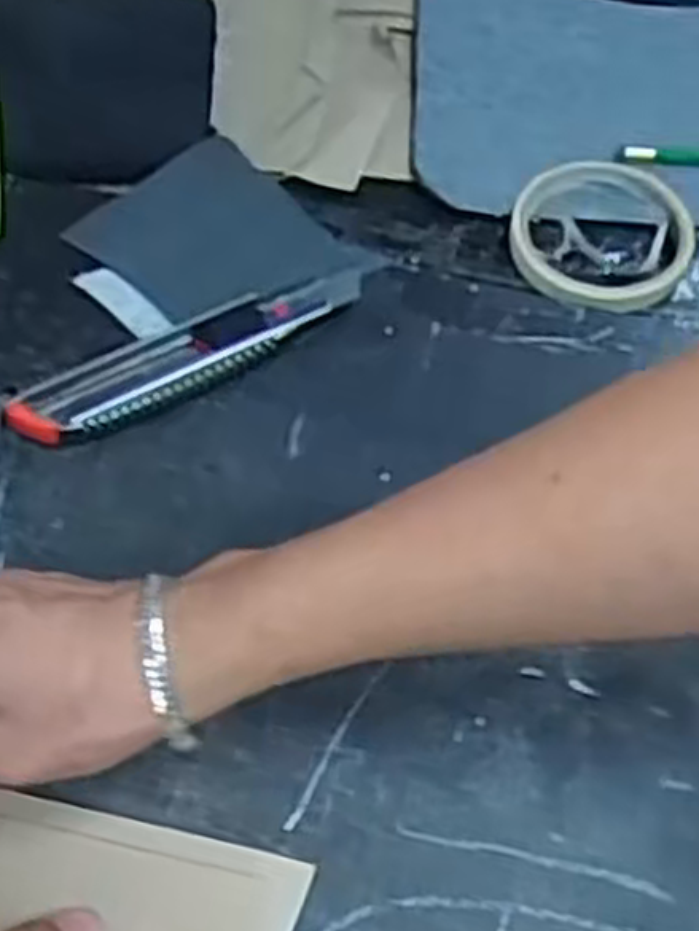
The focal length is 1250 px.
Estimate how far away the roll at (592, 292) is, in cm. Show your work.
Endpoints: (507, 237), (696, 237)
Real size ≈ 9.2 cm
Apparent size = 696 − 507 = 189 px
Distance from the camera = focal length × real size ÷ apparent size = 1250 × 9.2 ÷ 189 = 60.8 cm
